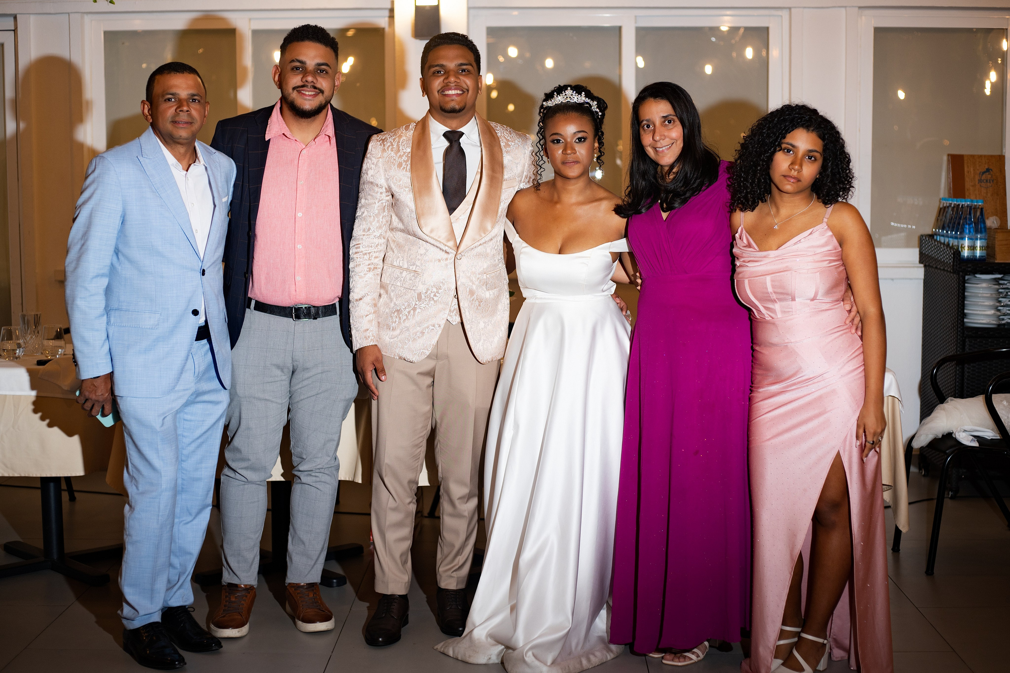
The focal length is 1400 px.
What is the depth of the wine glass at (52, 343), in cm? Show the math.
Edge pixels: (53, 324), (53, 358)
Physical size ≈ 11.6 cm
Size in pixels = 358 - 324 = 34 px
Distance = focal length * physical size / size in pixels = 1400 * 11.6 / 34 = 477.6 cm
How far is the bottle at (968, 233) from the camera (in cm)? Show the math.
Edge pixels: (966, 199), (969, 259)
Physical size ≈ 24.8 cm
Size in pixels = sqrt((969 - 966)^2 + (259 - 199)^2) = 60 px
Distance = focal length * physical size / size in pixels = 1400 * 24.8 / 60 = 578.7 cm
